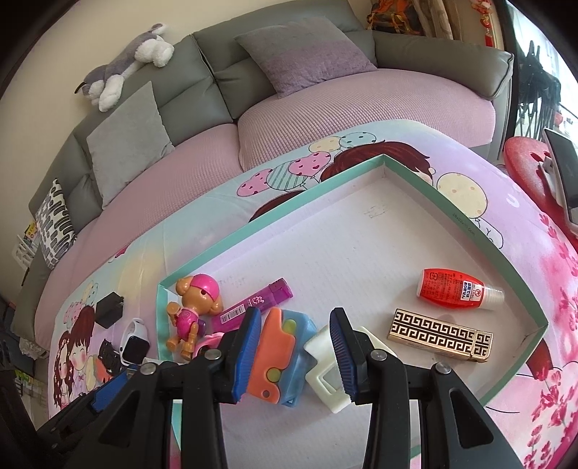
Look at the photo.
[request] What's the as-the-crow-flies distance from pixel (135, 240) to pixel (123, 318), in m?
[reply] Approximately 0.184 m.
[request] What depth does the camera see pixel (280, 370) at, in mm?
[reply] It's roughly 139 mm from the lens.
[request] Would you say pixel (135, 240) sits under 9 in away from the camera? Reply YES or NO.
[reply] NO
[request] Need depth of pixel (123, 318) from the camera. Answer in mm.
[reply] It's roughly 257 mm from the lens.
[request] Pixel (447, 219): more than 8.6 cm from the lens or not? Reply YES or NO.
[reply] YES
